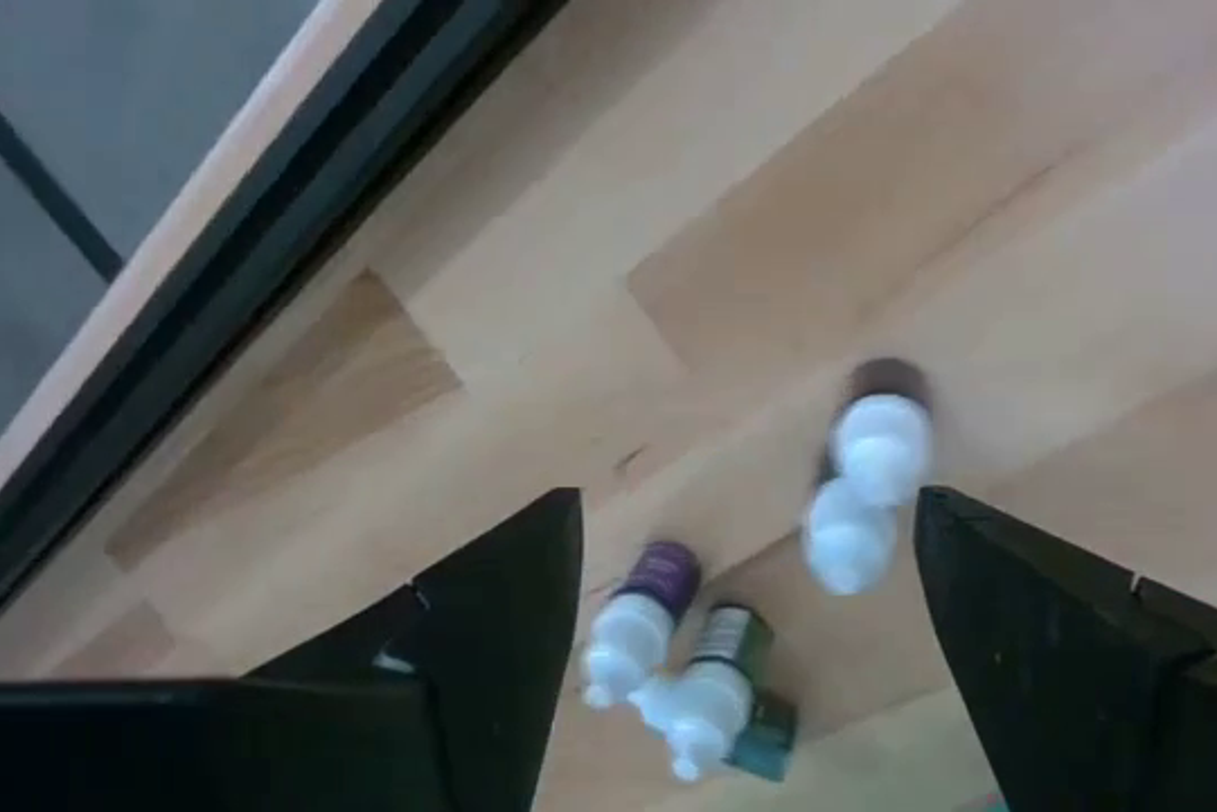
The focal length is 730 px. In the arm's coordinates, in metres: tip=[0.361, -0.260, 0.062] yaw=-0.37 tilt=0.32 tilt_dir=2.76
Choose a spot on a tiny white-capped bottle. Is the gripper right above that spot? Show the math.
Tiny white-capped bottle: pixel (636, 621)
Spot straight below the gripper: (832, 387)
Offset right in the picture ≈ -0.036 m
Offset up in the picture ≈ -0.049 m
Picture right, in the arm's axes = (cos(yaw), sin(yaw)) = (cos(-0.37), sin(-0.37)) = (0.932, -0.362)
Picture up, in the arm's axes = (-sin(yaw), cos(yaw)) = (0.362, 0.932)
Move = offset right × picture right + offset up × picture up = -0.036 × (0.932, -0.362) + (-0.049) × (0.362, 0.932) = (-0.051, -0.033) m
New position = tip + move = (0.361, -0.260) + (-0.051, -0.033) = (0.310, -0.293) m
Distance to move = √((-0.051)² + (-0.033)²) = 0.061 m
Lined up (within 0.02 m)? 0.061 ≥ 0.02, so no
